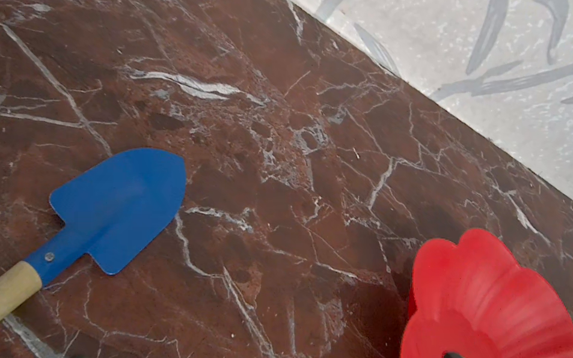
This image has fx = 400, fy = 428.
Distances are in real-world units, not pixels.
The Euclidean distance from the point at (x=301, y=283) to the point at (x=251, y=100) measures 0.160m.
The range from the camera to the point at (x=61, y=74) is 0.283m.
Between the point at (x=301, y=283) and the point at (x=495, y=171), the one lying at greater depth is the point at (x=495, y=171).
The range from the camera to the point at (x=442, y=227) is 0.457m.
Of the point at (x=497, y=73) and the point at (x=251, y=100), the more distant from the viewpoint is the point at (x=497, y=73).
Measured from the camera, the point at (x=388, y=130) is 0.474m away.
